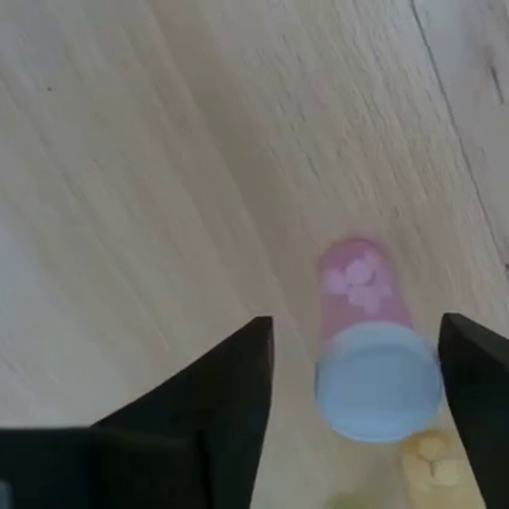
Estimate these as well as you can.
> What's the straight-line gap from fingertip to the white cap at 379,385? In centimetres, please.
1.5 cm.
